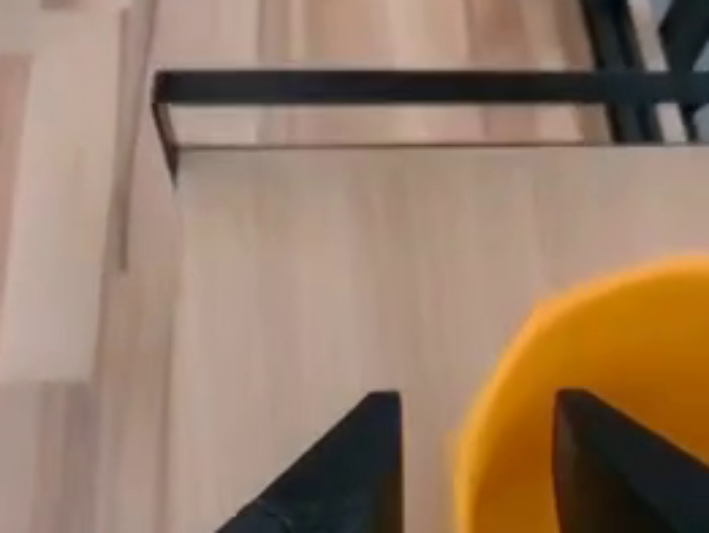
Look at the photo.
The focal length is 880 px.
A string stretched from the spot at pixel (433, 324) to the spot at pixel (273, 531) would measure 17 cm.
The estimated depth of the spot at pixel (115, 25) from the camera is 47 cm.
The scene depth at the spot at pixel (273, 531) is 7 cm.
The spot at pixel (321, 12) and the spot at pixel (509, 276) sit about 28 cm from each other.
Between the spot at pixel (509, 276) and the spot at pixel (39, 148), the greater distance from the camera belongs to the spot at pixel (39, 148).
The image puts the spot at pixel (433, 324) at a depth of 24 cm.
